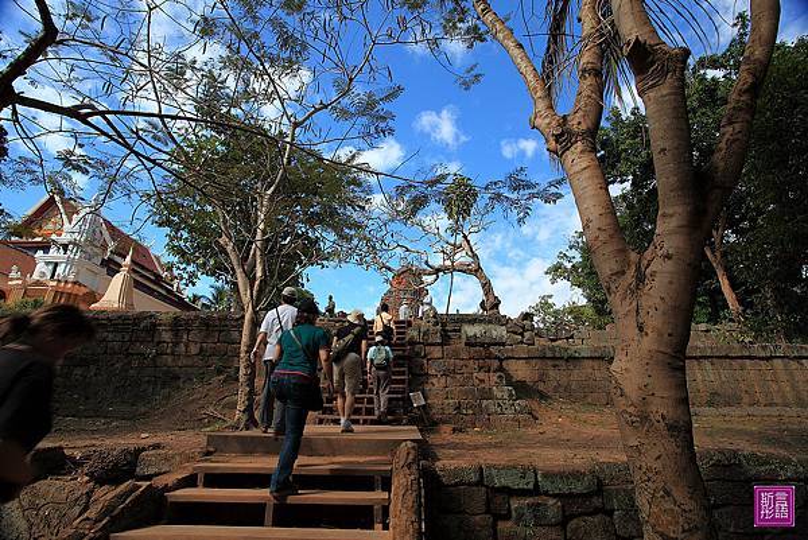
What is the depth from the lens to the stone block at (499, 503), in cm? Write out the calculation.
Edge pixels: (497, 489), (497, 515)
Physical span across the view ≈ 23.1 cm
Apparent span = 515 - 489 = 26 px
Focal length ≈ 450 px
Distance from the camera = focal length × physical span / apparent span = 450 × 23.1 / 26 = 399.8 cm
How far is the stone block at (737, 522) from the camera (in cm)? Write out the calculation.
Edge pixels: (714, 520), (753, 520)
Physical span across the view ≈ 34.1 cm
Apparent span = 753 - 714 = 39 px
Distance from the camera = focal length × physical span / apparent span = 450 × 34.1 / 39 = 393.5 cm
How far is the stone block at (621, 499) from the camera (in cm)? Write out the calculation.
Edge pixels: (603, 497), (634, 497)
Physical span across the view ≈ 28.0 cm
Apparent span = 634 - 603 = 31 px
Distance from the camera = focal length × physical span / apparent span = 450 × 28.0 / 31 = 406.5 cm
